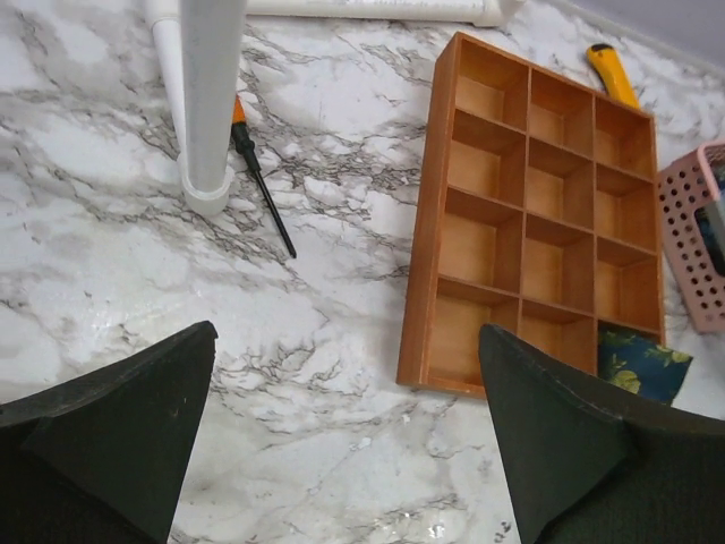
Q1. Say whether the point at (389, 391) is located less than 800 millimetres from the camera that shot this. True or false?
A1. True

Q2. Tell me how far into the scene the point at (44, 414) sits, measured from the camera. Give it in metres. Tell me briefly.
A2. Looking through the camera, the point at (44, 414) is about 0.075 metres away.

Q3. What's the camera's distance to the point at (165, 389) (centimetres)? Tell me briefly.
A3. Along the camera's viewing axis, the point at (165, 389) is 11.2 centimetres out.

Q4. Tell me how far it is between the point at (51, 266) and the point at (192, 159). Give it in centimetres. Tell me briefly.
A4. The 3D distance between the point at (51, 266) and the point at (192, 159) comes to 14.3 centimetres.

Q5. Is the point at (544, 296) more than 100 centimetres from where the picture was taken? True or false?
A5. False

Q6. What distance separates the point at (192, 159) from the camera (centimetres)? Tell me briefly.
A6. The depth of the point at (192, 159) is 28.1 centimetres.

